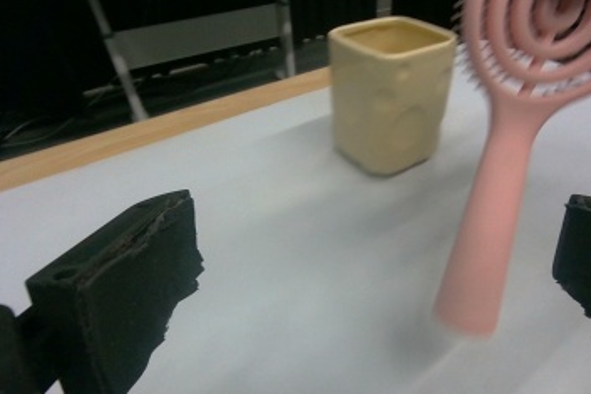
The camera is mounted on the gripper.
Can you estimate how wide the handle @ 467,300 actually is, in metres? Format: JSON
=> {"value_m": 0.023}
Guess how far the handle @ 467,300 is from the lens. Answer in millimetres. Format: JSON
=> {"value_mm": 157}
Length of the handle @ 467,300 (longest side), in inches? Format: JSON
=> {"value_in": 3.6}
